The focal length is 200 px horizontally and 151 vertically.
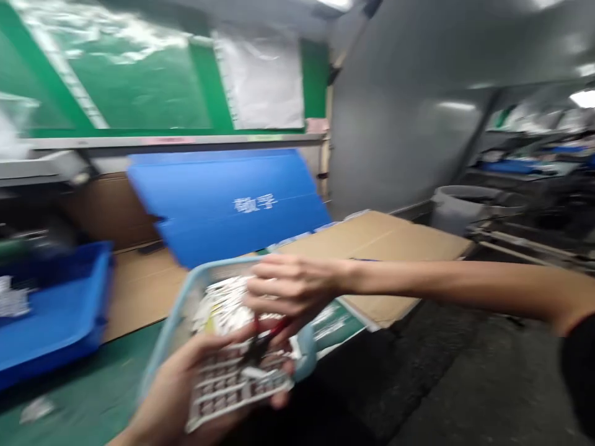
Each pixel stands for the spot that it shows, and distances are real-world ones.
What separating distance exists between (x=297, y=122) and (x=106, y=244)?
2.381ft

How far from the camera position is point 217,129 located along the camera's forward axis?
1.880 feet

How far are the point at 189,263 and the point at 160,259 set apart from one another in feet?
0.293

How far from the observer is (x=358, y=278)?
0.776ft

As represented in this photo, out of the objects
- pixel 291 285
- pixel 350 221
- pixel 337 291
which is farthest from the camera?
pixel 350 221

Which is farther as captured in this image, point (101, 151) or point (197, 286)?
point (101, 151)

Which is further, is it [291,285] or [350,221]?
[350,221]

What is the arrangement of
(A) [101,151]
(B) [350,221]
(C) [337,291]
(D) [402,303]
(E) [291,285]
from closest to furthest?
(E) [291,285] < (C) [337,291] < (D) [402,303] < (A) [101,151] < (B) [350,221]

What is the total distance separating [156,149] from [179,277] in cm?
43.3

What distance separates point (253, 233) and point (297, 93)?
1.928ft

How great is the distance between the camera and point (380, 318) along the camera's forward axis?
14.74 inches

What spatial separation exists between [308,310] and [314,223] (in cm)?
49.7

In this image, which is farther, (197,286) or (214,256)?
(214,256)

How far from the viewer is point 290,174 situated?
0.695 m

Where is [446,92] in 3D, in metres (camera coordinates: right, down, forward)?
(1.080, -1.248, 1.346)

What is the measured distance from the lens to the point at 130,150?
1.682 feet

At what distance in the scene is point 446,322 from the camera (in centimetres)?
122.2

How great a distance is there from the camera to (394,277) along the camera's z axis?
0.223 metres

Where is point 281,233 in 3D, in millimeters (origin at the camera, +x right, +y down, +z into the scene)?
(-48, 46, 646)

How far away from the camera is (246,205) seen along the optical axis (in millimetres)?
612

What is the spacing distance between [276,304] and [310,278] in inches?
1.88

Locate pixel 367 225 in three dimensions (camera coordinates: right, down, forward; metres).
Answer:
(0.255, 0.013, 0.698)

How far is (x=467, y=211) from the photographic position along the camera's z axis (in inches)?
57.30
